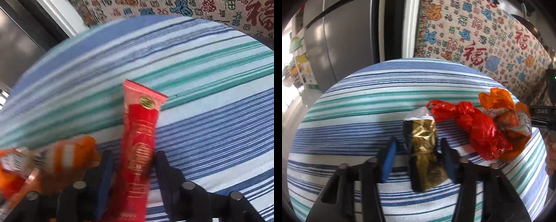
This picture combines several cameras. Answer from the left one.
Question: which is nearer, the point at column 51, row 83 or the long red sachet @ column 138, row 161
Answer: The long red sachet @ column 138, row 161.

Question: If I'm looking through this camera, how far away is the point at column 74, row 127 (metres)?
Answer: Around 0.168 metres.

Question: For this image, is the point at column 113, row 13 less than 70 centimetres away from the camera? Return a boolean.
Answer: True

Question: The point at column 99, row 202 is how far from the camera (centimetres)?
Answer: Around 7.0 centimetres.

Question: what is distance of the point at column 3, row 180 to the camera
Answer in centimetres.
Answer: Around 11.0 centimetres.

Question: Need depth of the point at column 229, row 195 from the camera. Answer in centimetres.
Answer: Around 6.7 centimetres.

